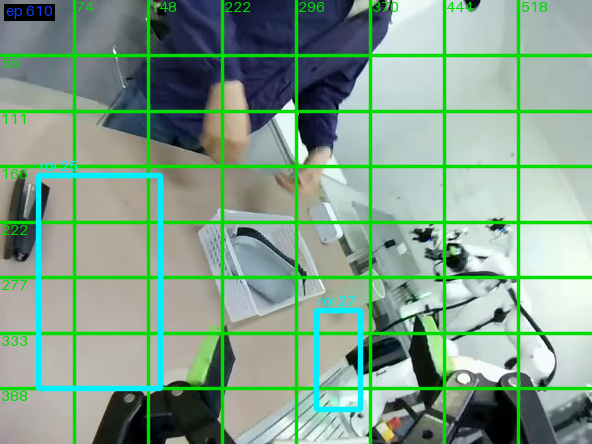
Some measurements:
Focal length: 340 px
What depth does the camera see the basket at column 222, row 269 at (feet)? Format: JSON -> {"estimate_ft": 2.0}
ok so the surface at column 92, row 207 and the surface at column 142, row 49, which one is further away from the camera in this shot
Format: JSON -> {"estimate": "surface at column 142, row 49"}
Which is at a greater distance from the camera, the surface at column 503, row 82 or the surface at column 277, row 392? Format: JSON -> {"estimate": "surface at column 503, row 82"}
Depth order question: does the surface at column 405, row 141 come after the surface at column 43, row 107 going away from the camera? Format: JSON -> {"estimate": true}
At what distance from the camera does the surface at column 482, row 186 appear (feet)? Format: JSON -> {"estimate_ft": 9.7}
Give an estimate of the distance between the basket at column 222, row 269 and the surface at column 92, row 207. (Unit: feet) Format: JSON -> {"estimate_ft": 0.9}
